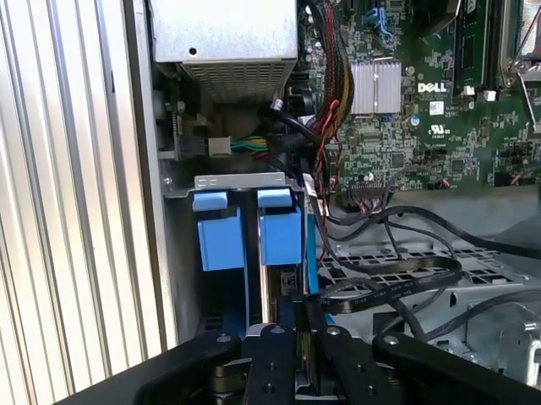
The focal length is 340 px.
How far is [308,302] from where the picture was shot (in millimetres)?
140

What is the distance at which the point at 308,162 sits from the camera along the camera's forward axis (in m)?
0.250

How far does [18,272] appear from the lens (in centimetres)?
30.9

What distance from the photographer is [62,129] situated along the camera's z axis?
0.968 feet

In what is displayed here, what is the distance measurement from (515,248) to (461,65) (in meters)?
0.161

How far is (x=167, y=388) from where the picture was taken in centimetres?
8.4

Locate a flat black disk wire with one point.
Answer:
(399,287)

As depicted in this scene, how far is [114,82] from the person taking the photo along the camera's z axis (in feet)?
0.970

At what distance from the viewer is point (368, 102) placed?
29.0 centimetres

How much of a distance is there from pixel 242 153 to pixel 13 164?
0.215 metres

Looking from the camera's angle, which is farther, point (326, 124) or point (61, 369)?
point (61, 369)

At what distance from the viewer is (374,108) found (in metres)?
0.293

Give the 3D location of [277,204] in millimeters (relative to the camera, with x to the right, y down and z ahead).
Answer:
(4, -1, 164)

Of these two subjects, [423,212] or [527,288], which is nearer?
[527,288]

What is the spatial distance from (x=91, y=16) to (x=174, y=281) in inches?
10.09

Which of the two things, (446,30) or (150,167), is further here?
(446,30)

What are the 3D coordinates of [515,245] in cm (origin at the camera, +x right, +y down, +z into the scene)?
(20.1, 3.1, 27.1)

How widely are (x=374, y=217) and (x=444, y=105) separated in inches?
4.72
